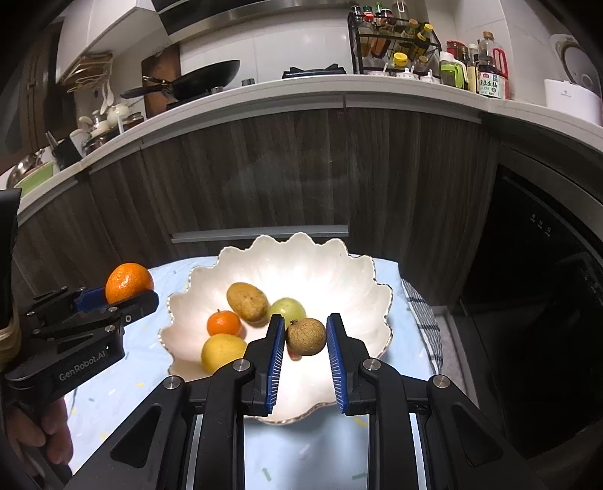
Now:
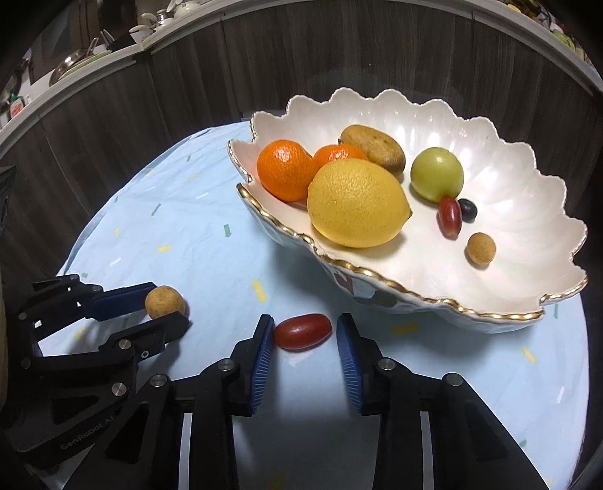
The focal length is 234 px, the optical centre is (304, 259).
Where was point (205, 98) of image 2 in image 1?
[139, 220]
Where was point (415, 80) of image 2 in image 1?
[302, 185]
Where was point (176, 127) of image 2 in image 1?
[120, 243]
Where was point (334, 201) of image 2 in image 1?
[214, 365]
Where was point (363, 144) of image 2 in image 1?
[238, 303]
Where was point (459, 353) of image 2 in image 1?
[299, 427]
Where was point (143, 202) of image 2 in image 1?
hidden
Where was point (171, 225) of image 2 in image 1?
[140, 367]
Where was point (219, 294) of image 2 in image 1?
hidden
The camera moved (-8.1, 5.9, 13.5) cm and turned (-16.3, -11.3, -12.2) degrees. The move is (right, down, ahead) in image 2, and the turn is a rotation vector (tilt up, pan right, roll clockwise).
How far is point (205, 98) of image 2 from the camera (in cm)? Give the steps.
Match in image 1: (139, 220)
Lens distortion: too large to triangulate
Depth by eye ~ 54.9 cm
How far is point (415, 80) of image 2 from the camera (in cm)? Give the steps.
Match in image 1: (302, 185)
Lens distortion: too large to triangulate
Depth by eye ~ 33.7 cm
